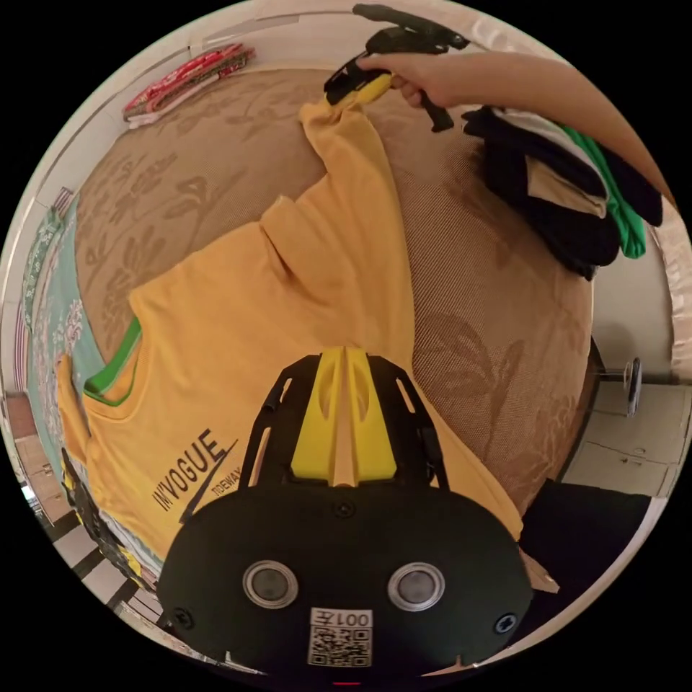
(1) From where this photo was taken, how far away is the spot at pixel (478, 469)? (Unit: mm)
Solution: 190 millimetres
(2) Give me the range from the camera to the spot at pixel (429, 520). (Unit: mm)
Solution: 41 millimetres
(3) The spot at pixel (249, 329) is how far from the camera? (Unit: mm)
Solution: 183 millimetres
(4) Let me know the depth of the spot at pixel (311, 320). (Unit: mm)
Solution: 189 millimetres
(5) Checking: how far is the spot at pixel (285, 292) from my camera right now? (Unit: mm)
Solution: 190 millimetres
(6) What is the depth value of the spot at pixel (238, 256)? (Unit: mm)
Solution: 183 millimetres
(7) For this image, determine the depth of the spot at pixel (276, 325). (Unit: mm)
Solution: 185 millimetres
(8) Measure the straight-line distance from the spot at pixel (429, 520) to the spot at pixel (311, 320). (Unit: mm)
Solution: 177 millimetres
